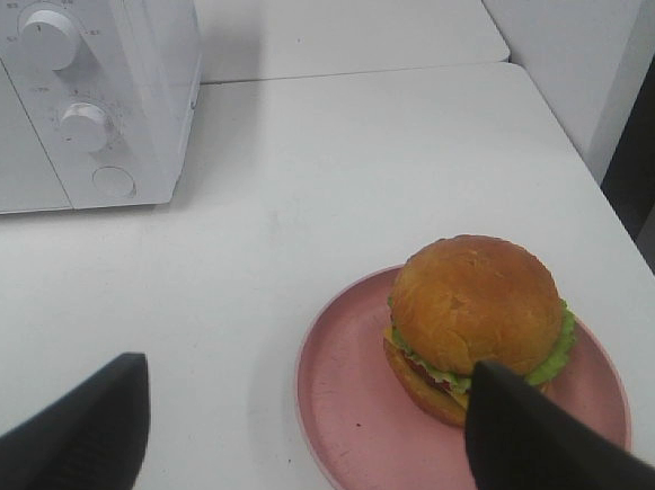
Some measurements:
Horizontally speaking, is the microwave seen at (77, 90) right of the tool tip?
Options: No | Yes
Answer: No
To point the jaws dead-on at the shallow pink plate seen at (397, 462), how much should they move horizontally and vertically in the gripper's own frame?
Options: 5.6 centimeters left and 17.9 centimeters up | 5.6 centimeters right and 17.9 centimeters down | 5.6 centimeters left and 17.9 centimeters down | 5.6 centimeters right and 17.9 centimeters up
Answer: 5.6 centimeters right and 17.9 centimeters down
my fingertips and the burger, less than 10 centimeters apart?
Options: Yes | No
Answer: No
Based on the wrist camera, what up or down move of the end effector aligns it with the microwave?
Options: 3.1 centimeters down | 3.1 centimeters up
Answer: 3.1 centimeters up
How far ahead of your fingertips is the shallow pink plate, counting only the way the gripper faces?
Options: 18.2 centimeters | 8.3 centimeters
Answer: 18.2 centimeters
